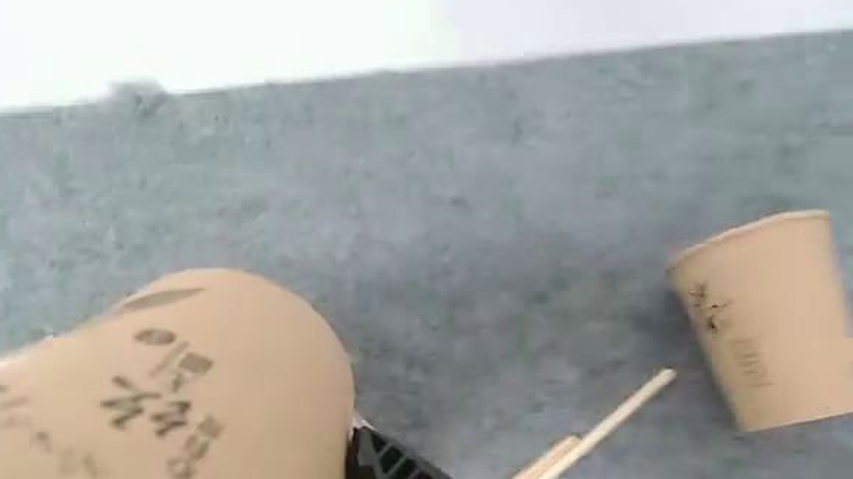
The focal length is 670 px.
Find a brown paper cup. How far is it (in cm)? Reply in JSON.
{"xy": [762, 294], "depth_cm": 28.2}
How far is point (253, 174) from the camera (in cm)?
41.1
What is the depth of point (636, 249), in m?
0.362
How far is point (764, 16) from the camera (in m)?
0.388
